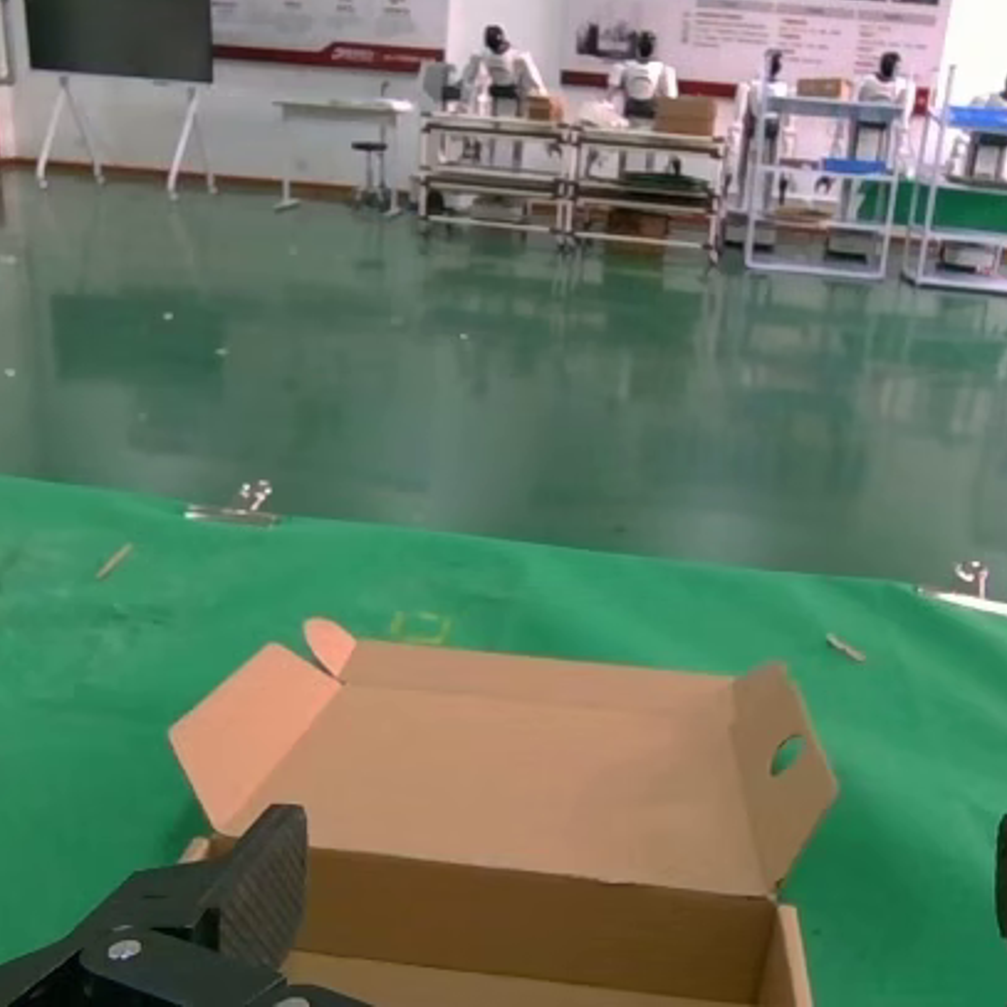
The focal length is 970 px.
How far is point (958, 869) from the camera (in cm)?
46.5
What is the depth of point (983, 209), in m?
5.187
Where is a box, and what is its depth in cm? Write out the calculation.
Location: (543, 832)
Edge pixels: (200, 799), (795, 857)
Size in the image = sqrt((795 - 200)**2 + (857 - 799)**2) = 598 px
True size ~ 25.1 cm
Depth = focal length * true size / size in the image = 970 * 25.1 / 598 = 40.7 cm
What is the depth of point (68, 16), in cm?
560.9
